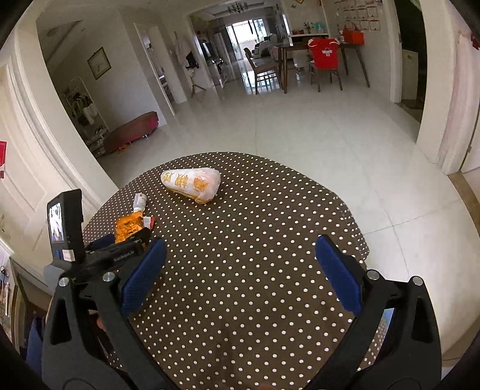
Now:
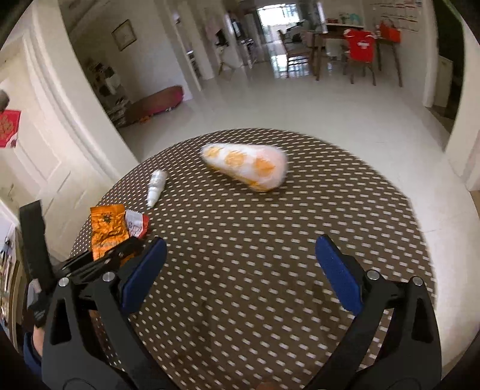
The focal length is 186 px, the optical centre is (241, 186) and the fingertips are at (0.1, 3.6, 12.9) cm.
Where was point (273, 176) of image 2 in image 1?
[207, 191]
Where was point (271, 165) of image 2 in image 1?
[205, 183]
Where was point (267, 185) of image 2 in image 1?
[204, 197]
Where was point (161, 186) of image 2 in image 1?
[143, 206]
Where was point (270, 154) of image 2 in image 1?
[206, 174]
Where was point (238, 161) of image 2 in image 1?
[184, 182]
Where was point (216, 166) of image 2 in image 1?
[171, 188]
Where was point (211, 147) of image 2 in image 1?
[167, 173]
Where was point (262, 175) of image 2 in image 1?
[199, 191]
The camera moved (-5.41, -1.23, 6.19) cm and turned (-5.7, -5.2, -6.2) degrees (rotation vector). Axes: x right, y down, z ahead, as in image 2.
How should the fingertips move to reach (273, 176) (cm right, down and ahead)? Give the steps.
Match in image 1: (207, 191)
Lens distortion: small
With the camera's turn undone = (207, 191) rotated by (5.7, 5.2, 6.2) degrees = (225, 170)
Parallax in x = 225 - 273 = -48 px
Pixels from centre = 225 - 241 = -16 px
Depth = (focal length × move right - pixels from centre × move ahead) / parallax = (186 × (-5.41) - (-16) × 6.19) / (-48) = (-1006.26 - (-99.04)) / (-48) = -907.22 / (-48) = 18.9 cm
Right of the camera = (x - centre x) × depth / focal length = (273 - 241) × 18.9 / 186 = 3.3 cm
Down from the camera = (y - centre y) × depth / focal length = (176 - 186) × 18.9 / 186 = -1.0 cm
From the fingertips = (right, down, depth) - fingertips = (3.3, -1.0, 18.9) - (0.1, 3.6, 12.9) = (3.2, -4.6, 6.0) cm
Between the fingers? no
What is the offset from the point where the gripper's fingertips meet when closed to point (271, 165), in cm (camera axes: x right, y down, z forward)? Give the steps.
Match in image 1: (205, 183)
Lens distortion: small
With the camera's turn undone = (205, 183) rotated by (5.7, 5.2, 6.2) degrees = (224, 162)
Parallax in x = 224 - 271 = -47 px
Pixels from centre = 224 - 241 = -17 px
Depth = (focal length × move right - pixels from centre × move ahead) / parallax = (186 × (-5.41) - (-17) × 6.19) / (-47) = (-1006.26 - (-105.23)) / (-47) = -901.03 / (-47) = 19.2 cm
Right of the camera = (x - centre x) × depth / focal length = (271 - 241) × 19.2 / 186 = 3.1 cm
Down from the camera = (y - centre y) × depth / focal length = (165 - 186) × 19.2 / 186 = -2.2 cm
From the fingertips = (right, down, depth) - fingertips = (3.1, -2.2, 19.2) - (0.1, 3.6, 12.9) = (3.0, -5.8, 6.3) cm
Between the fingers? no
